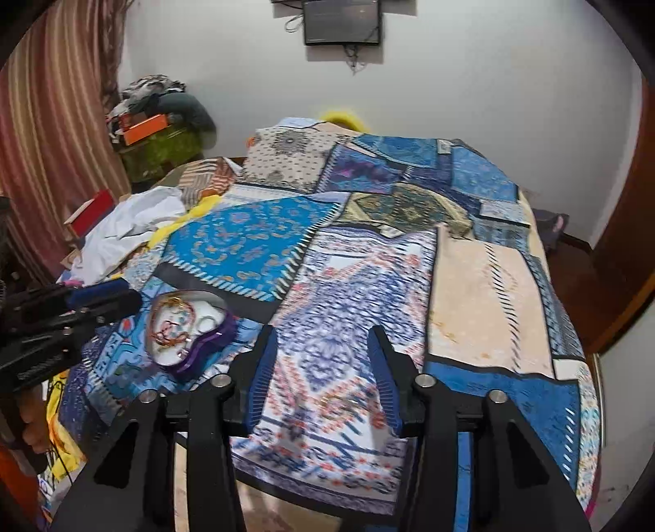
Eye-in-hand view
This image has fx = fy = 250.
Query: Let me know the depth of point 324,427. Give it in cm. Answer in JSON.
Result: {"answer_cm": 15.1}
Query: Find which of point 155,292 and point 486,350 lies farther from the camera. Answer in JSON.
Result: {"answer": "point 155,292"}
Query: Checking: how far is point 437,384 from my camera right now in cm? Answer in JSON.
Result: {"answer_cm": 7.1}
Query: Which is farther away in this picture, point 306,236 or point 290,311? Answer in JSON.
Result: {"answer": "point 306,236"}
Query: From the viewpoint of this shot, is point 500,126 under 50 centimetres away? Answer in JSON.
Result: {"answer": false}
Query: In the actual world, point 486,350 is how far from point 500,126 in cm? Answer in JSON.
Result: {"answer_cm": 147.5}
